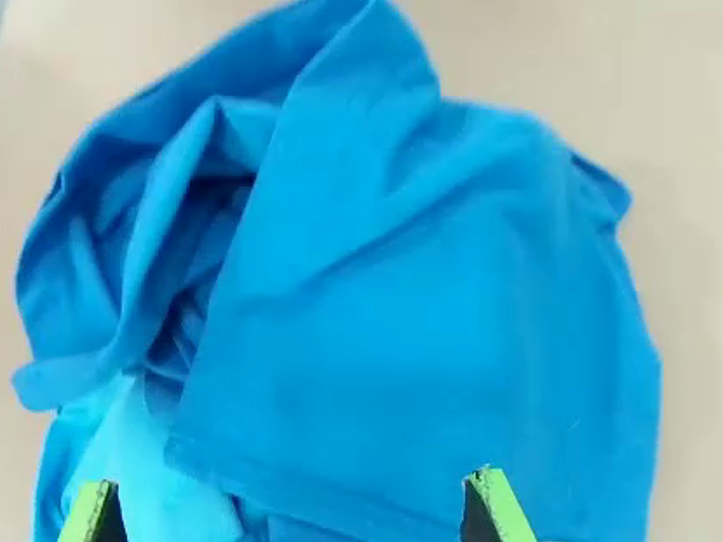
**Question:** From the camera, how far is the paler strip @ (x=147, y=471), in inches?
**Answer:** Close to 9.4 in.

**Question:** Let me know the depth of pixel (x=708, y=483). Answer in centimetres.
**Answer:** Roughly 31.3 cm from the viewpoint.

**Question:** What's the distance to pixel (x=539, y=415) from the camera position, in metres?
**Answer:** I'd estimate 0.226 m.

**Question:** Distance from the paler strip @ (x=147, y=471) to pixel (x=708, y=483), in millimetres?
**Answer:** About 301 mm.

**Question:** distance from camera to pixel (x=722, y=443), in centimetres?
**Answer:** Roughly 31.4 cm.

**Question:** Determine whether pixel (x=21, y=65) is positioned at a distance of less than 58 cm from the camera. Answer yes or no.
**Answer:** yes

